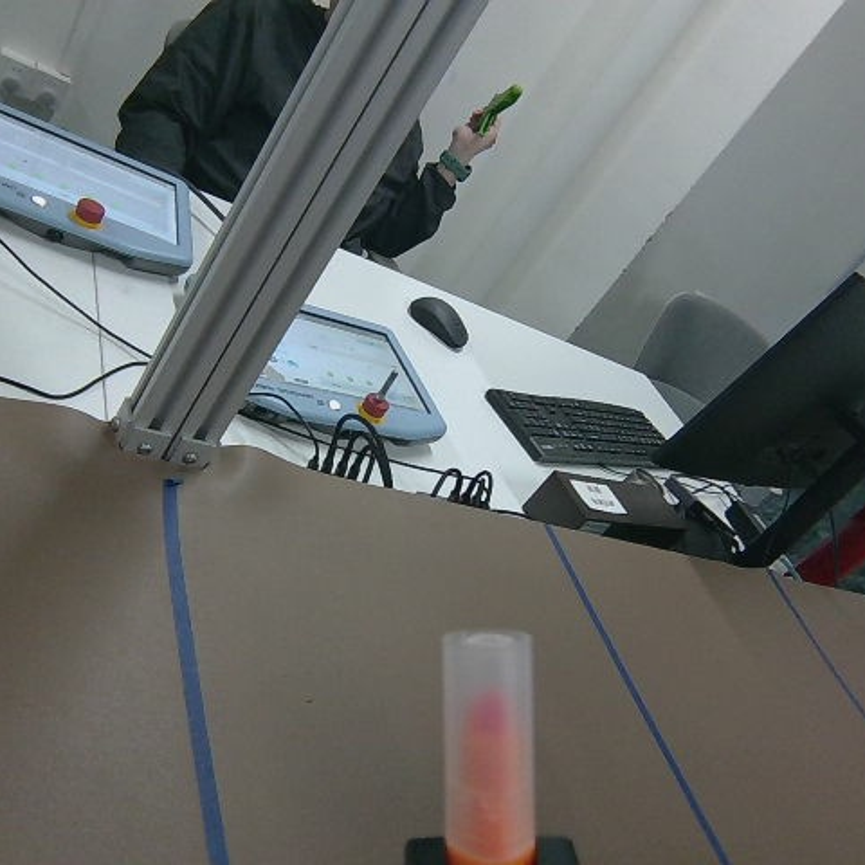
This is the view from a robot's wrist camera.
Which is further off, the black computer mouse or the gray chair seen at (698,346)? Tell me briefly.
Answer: The gray chair.
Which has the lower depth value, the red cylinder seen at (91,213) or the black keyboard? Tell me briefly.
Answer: The red cylinder sits closer.
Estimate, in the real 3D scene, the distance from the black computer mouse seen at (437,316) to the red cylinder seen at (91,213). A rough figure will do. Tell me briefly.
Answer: It comes to 56 cm.
